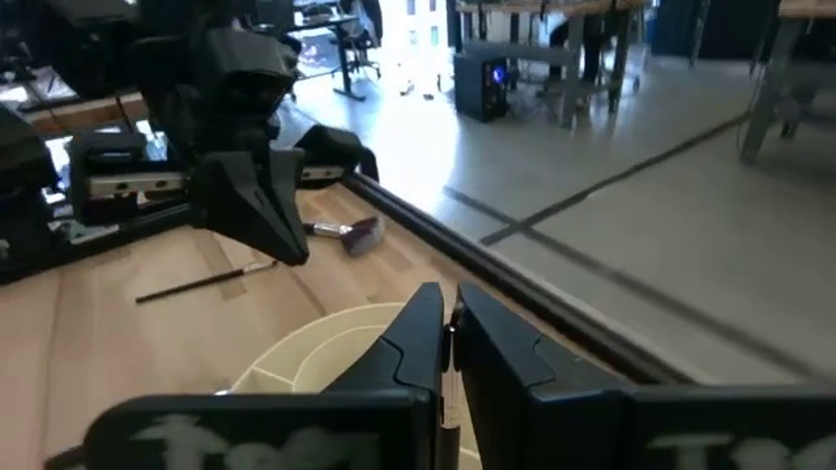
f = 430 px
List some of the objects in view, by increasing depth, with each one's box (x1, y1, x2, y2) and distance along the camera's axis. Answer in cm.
1. beige divided plate: [231, 303, 481, 470]; 18.6 cm
2. wooden workbench: [0, 187, 483, 470]; 37.7 cm
3. black computer tower: [453, 54, 508, 123]; 325.0 cm
4. black desk: [253, 14, 366, 102]; 417.8 cm

